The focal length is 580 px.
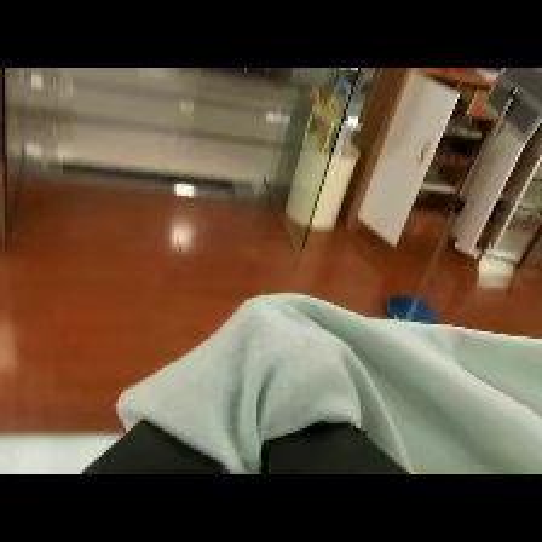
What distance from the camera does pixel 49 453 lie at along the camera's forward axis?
30.22 inches

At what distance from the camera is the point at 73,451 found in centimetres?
77.8

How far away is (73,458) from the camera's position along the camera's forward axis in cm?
76.9

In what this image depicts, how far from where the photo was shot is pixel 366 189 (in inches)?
98.31
